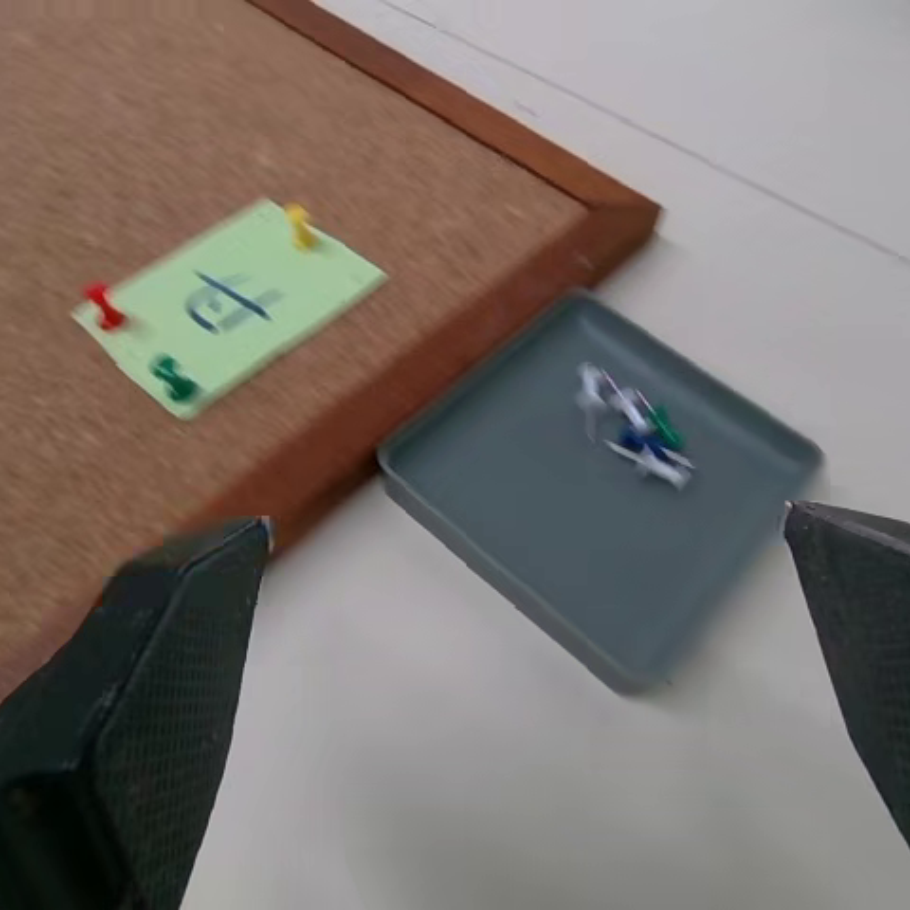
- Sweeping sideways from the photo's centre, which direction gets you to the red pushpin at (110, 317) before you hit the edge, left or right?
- left
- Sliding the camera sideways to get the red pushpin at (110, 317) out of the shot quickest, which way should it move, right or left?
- right
